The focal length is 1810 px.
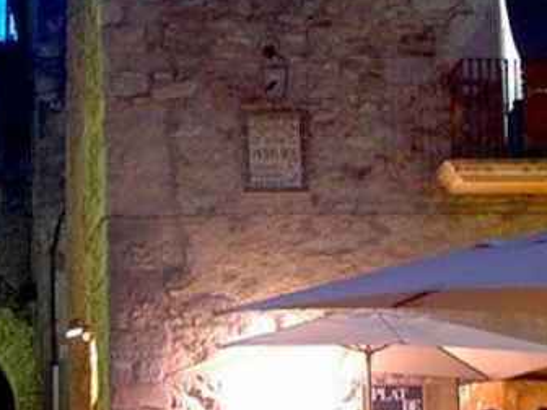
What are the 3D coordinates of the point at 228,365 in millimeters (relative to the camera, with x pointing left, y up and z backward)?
(335, -1207, -13637)

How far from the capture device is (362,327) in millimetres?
12676

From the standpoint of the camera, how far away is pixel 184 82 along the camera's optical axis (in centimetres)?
1393

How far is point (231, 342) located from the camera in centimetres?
1310

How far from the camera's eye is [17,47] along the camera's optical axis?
29307 mm

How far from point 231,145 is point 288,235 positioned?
81 centimetres

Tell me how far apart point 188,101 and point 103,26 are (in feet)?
2.83

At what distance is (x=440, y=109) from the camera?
1433 cm

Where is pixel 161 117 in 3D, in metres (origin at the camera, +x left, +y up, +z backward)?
(0.85, 0.67, -13.84)

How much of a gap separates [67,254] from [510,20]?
7.05 metres

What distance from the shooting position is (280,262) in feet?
45.5

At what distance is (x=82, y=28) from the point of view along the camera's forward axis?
1654 cm

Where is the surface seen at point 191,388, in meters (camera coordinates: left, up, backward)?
(0.61, -1.38, -13.58)

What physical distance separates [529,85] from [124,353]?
3743mm

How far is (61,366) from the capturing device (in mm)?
23283

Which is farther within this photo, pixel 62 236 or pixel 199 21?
pixel 62 236

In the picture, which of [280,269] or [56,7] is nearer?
[280,269]

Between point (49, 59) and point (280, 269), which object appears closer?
point (280, 269)

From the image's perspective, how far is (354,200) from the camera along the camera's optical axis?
14.1 metres

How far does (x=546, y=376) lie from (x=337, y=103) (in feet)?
9.04

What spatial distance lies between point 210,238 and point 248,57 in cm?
144
